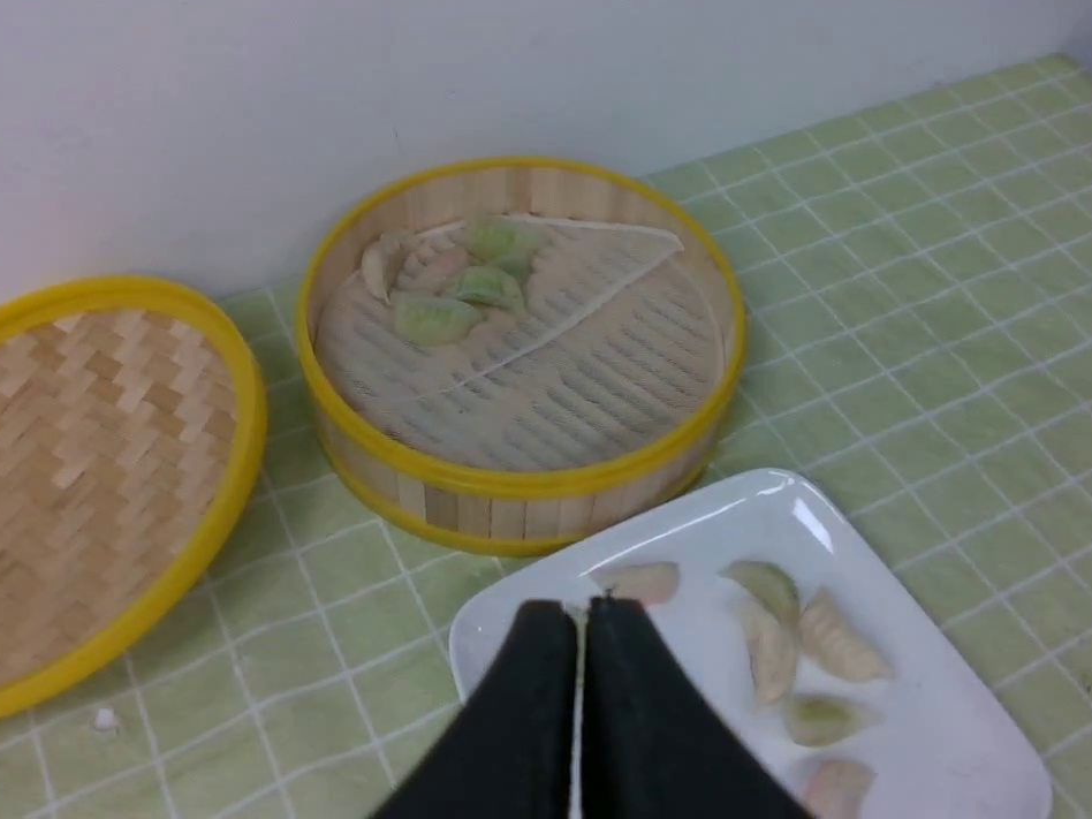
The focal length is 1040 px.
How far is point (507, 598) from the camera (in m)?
0.537
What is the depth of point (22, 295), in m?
0.616
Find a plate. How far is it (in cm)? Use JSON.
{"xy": [953, 759], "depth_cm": 50.9}
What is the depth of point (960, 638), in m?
0.559
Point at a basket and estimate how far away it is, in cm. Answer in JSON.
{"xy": [502, 509], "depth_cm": 53.9}
